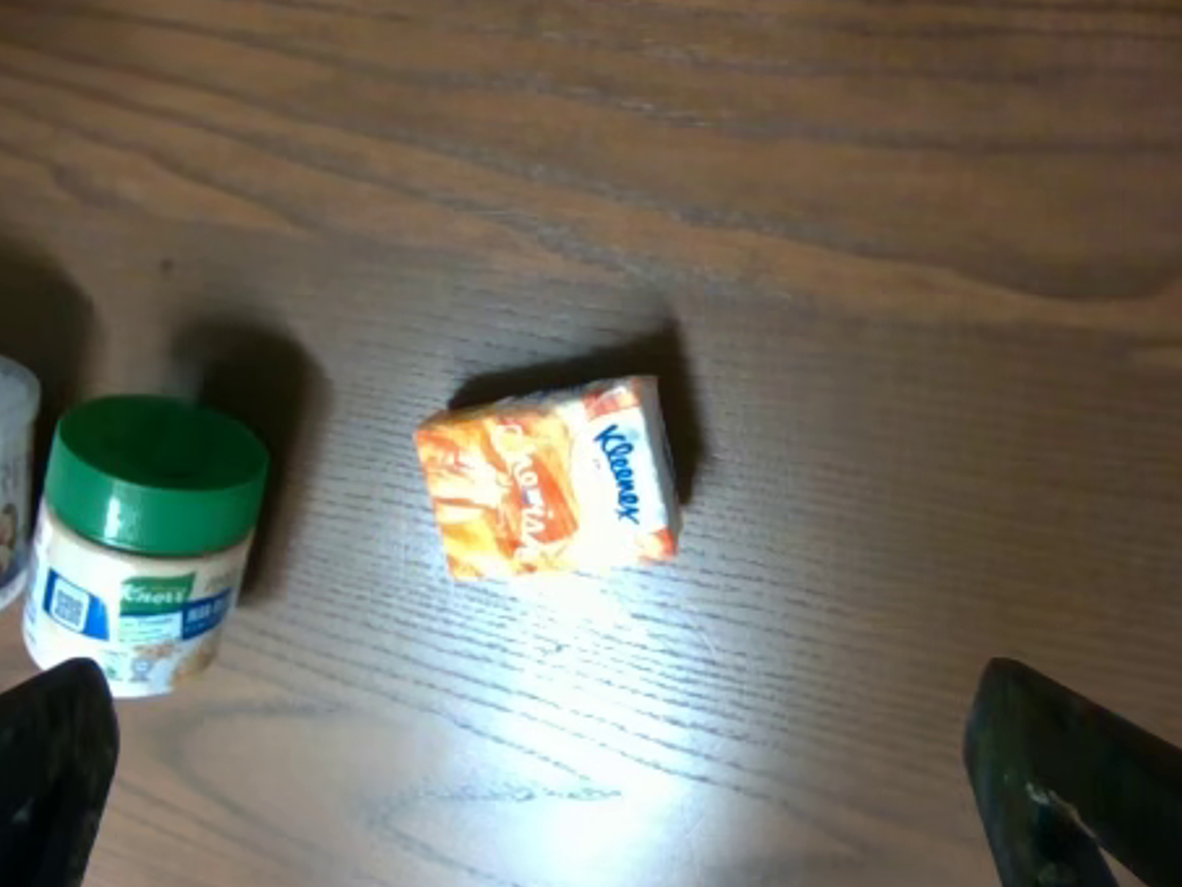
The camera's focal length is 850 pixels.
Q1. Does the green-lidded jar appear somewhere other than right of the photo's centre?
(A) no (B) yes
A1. B

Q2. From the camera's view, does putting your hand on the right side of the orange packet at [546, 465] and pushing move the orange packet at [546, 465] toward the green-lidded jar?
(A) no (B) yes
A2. B

